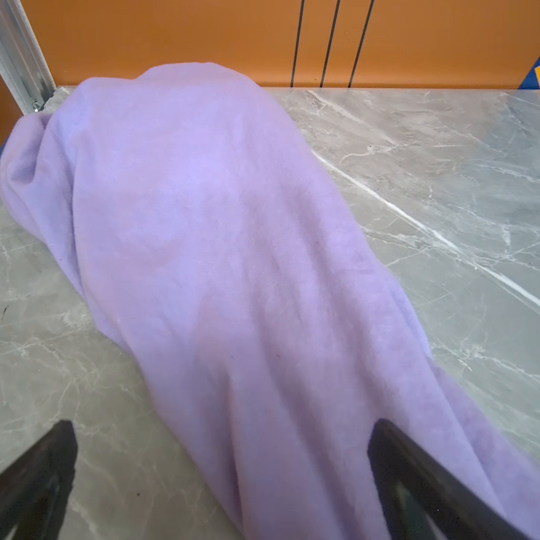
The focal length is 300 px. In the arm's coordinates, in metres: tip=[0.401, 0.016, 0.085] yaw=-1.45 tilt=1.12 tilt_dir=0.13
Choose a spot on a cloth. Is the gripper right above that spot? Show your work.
Cloth: pixel (174, 192)
Where the gripper would land: (227, 467)
Gap right in the image ≈ -0.033 m
Gap up in the image ≈ 0.149 m
Image right, in the arm's axes = (cos(yaw), sin(yaw)) = (cos(-1.45), sin(-1.45)) = (0.121, -0.993)
Image up, in the arm's axes = (-sin(yaw), cos(yaw)) = (0.993, 0.121)
Move = gap right × image right + gap up × image up = -0.033 × (0.121, -0.993) + 0.149 × (0.993, 0.121) = (0.144, 0.051) m
Target = tip + move = (0.401, 0.016) + (0.144, 0.051) = (0.545, 0.067) m
Distance to move = √(0.144² + 0.051²) = 0.153 m
Lined up (within 0.02 m)? 0.153 ≥ 0.02, so no
